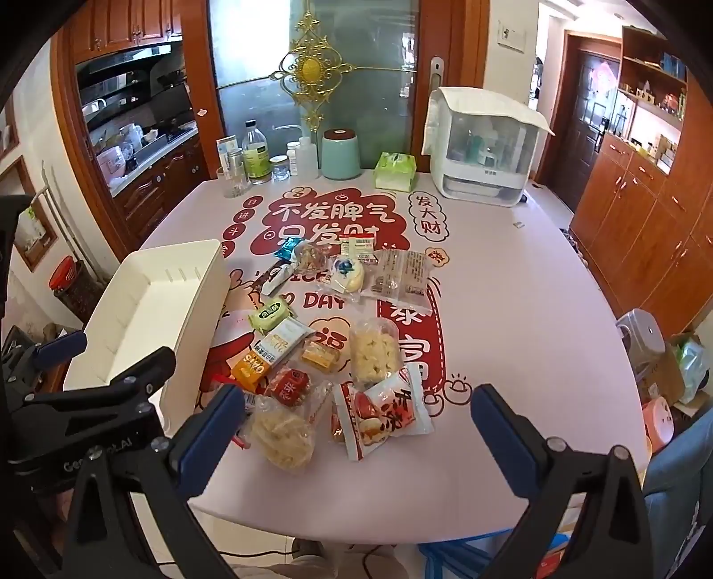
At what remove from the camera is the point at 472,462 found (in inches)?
10.58

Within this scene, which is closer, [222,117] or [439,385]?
[439,385]

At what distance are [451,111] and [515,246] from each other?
1.083ft

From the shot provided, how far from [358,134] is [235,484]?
0.86 metres

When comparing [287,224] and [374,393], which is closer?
[374,393]

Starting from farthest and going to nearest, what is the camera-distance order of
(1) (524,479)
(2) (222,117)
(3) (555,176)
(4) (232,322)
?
(3) (555,176), (2) (222,117), (4) (232,322), (1) (524,479)

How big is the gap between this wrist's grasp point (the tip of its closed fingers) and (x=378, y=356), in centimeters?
20.4

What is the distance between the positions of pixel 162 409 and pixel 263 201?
56.3cm

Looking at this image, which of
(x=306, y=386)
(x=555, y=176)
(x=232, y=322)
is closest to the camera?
(x=306, y=386)

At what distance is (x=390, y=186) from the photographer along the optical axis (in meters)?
0.65

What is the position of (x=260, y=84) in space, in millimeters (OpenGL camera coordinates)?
(-285, 653, -563)

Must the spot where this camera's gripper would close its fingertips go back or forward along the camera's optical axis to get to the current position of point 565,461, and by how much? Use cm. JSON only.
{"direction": "back", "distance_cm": 7.4}

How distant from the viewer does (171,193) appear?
4.546 feet

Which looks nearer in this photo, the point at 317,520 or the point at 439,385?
the point at 317,520

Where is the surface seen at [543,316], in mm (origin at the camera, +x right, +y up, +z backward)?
(329, -17, -402)

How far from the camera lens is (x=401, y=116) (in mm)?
647

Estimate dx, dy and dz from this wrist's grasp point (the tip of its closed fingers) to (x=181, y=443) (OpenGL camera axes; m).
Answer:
(-0.056, -0.007, 0.064)

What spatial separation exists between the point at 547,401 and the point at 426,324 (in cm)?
22.4

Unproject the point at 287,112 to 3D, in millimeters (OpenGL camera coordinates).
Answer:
(-207, 578, -639)

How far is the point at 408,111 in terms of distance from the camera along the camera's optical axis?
63.4 centimetres

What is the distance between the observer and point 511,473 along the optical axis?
0.228 feet

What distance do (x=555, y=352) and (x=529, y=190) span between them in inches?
106.53

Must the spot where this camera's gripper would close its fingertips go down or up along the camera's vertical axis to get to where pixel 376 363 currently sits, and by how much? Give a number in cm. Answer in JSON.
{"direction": "down", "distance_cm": 3.2}

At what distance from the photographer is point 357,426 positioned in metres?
0.27

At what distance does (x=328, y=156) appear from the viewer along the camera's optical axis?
65.0cm

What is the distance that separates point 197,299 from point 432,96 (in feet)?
2.27

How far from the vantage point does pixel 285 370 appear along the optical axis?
32.1 cm
